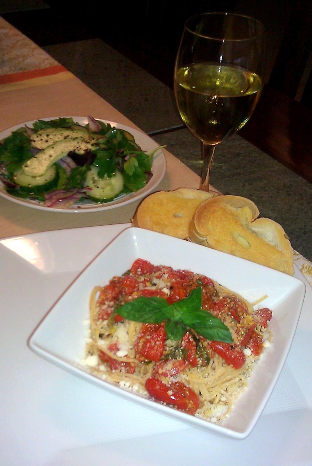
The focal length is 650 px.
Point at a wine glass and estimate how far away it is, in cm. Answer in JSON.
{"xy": [217, 78], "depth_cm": 58.8}
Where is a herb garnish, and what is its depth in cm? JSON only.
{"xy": [177, 316], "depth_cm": 46.7}
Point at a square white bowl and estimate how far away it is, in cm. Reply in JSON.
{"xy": [198, 260], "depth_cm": 54.5}
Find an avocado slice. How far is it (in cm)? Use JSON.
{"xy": [55, 154], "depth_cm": 62.4}
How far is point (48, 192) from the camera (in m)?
0.615
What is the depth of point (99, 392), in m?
0.449
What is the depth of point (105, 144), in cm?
65.2
